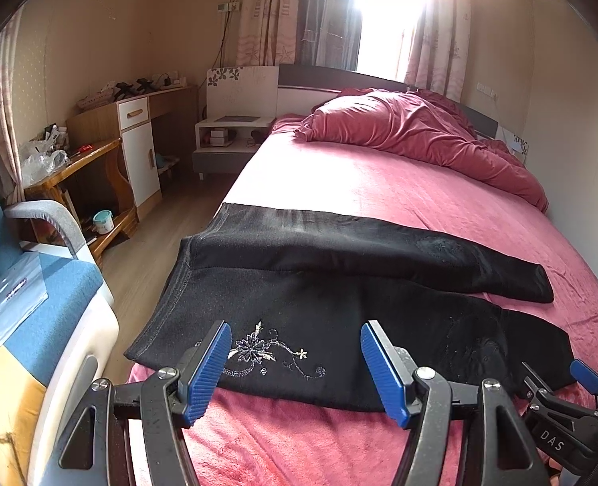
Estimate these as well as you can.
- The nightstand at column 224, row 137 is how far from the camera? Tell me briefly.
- Around 1.552 m.
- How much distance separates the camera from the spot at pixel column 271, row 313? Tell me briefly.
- I'd say 0.305 m.
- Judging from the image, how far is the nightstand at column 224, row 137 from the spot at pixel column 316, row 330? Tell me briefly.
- They're about 1.607 m apart.
